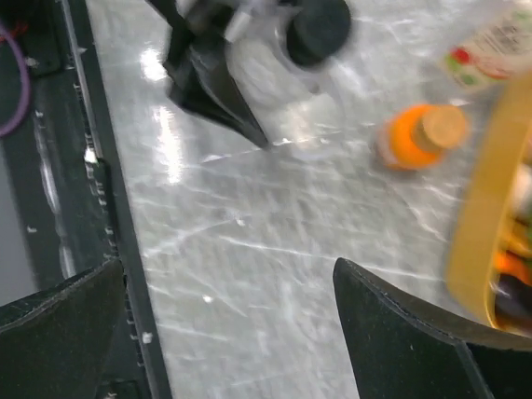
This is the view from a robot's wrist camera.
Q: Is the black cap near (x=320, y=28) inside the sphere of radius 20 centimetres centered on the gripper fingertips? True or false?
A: True
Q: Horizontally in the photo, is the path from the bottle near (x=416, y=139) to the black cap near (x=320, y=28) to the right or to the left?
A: Left
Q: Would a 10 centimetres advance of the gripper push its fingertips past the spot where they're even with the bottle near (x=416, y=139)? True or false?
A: False
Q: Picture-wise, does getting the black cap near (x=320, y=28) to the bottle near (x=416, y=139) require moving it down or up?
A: Down
